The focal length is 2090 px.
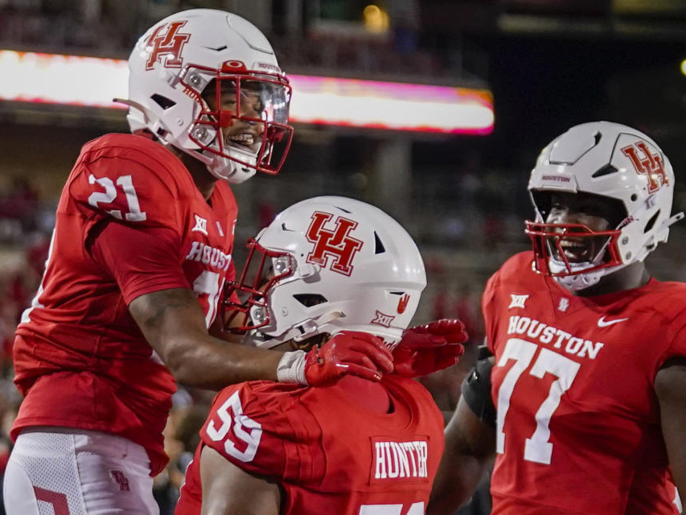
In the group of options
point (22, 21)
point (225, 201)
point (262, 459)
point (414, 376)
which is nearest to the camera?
point (262, 459)

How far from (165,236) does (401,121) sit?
30446mm

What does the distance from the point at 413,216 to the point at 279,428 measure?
2952 cm

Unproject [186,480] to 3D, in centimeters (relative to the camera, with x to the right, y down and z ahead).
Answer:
(-34, 49, 461)

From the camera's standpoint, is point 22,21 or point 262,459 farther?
point 22,21

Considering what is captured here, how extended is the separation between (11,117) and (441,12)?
10.6 m

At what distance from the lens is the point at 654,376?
5.36 metres

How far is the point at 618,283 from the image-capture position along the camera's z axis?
588 centimetres

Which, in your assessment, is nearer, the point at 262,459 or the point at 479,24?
the point at 262,459

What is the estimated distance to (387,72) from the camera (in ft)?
115

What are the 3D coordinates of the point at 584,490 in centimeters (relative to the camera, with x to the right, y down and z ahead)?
(63, 61, 546)

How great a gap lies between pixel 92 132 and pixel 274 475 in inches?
1165

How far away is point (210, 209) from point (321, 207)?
0.67 meters

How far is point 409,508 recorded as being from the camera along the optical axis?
183 inches

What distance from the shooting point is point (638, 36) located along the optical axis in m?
40.6

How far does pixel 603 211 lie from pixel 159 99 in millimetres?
1286

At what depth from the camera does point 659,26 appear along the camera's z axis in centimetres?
4123

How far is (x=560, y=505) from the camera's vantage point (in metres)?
5.50

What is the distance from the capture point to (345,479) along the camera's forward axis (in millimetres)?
4363

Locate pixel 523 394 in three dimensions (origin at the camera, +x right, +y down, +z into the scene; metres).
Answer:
(0.50, 0.38, 5.79)

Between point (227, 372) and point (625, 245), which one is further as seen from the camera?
point (625, 245)

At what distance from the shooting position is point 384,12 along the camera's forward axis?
125ft

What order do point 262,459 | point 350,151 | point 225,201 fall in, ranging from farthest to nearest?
point 350,151
point 225,201
point 262,459
